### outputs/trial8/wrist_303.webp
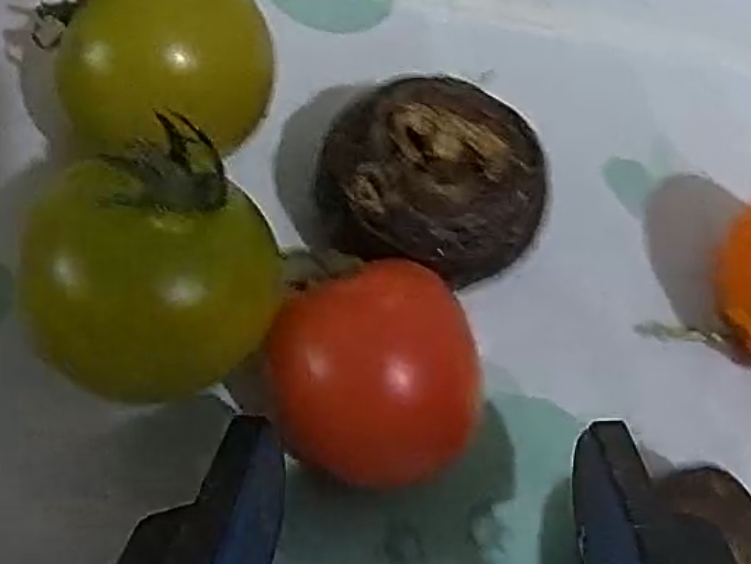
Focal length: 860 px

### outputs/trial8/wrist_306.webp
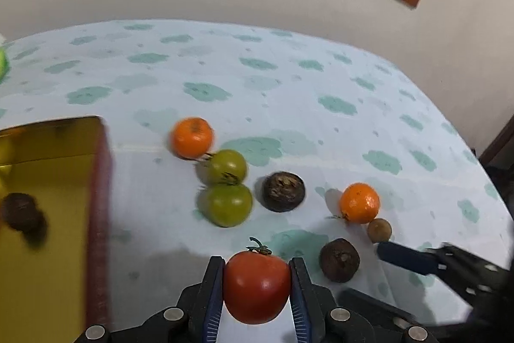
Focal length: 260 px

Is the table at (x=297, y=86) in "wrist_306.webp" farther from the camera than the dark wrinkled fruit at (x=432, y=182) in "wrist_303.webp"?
yes
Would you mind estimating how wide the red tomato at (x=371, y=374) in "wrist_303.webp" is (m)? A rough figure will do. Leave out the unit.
0.03
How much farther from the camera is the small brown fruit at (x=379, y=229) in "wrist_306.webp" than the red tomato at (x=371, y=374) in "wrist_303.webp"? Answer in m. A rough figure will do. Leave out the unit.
0.11
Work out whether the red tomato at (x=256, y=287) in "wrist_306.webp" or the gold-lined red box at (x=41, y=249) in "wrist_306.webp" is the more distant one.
gold-lined red box
